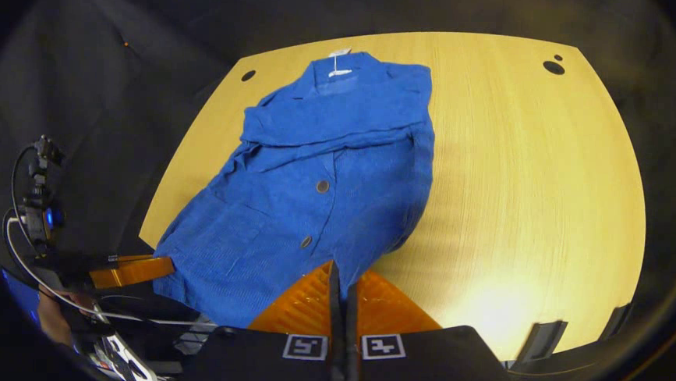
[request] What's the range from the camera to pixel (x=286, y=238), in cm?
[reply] It's about 33.0 cm away.
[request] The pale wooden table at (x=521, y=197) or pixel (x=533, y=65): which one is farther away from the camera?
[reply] Pixel (x=533, y=65) is further.
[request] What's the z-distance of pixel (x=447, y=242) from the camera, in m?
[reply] It's roughly 0.321 m from the lens.
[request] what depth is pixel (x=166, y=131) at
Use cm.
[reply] It's roughly 85.4 cm from the lens.
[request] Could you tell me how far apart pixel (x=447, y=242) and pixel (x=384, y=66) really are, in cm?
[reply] Just about 37.8 cm.
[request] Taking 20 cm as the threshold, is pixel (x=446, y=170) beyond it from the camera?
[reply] yes
